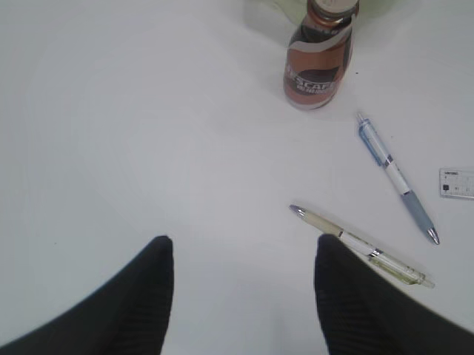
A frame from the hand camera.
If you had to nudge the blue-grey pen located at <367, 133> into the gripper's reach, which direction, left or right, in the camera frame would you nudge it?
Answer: left
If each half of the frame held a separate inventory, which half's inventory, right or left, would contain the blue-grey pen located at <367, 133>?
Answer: right
